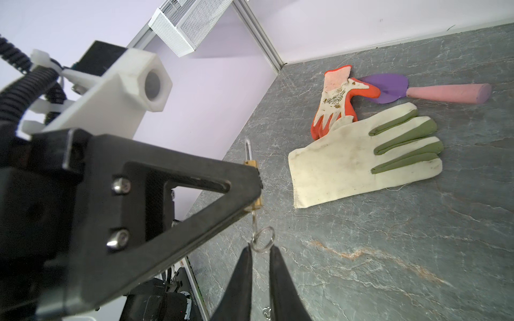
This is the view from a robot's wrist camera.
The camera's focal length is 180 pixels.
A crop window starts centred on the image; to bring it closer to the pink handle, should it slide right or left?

Right

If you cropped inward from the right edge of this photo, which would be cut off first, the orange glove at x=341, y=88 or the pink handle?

The pink handle

